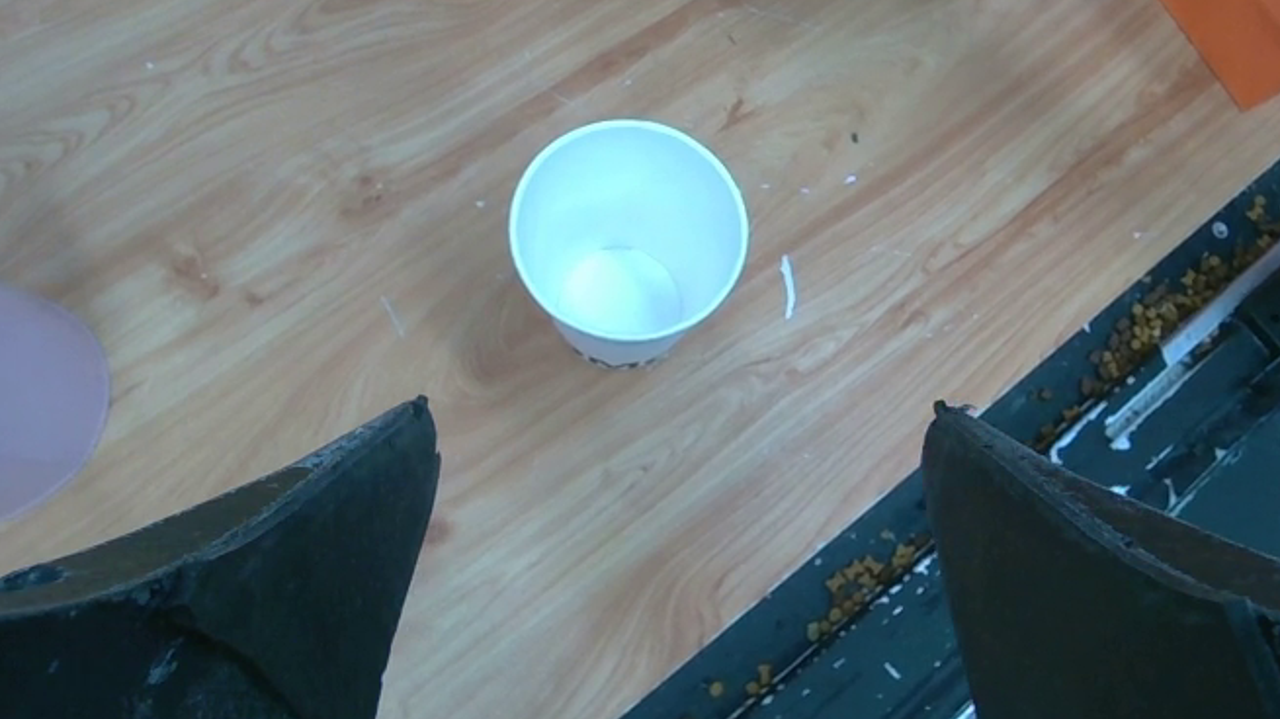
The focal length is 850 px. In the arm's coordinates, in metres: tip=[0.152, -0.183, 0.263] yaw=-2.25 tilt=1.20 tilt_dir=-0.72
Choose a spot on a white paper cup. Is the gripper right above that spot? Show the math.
White paper cup: pixel (628, 211)
Where the gripper would land: (628, 525)
Offset right in the image: about -0.005 m
Offset up in the image: about 0.136 m
Image right, in the arm's axes = (cos(yaw), sin(yaw)) = (cos(-2.25), sin(-2.25)) = (-0.628, -0.778)
Image up, in the arm's axes = (-sin(yaw), cos(yaw)) = (0.778, -0.628)
Move = offset right * image right + offset up * image up = -0.005 * (-0.628, -0.778) + 0.136 * (0.778, -0.628) = (0.109, -0.082) m
Target = tip + move = (0.152, -0.183) + (0.109, -0.082) = (0.261, -0.265) m
Distance to move = sqrt(0.109^2 + (-0.082)^2) = 0.136 m
Lined up (within 0.02 m)? 0.136 >= 0.02, so no
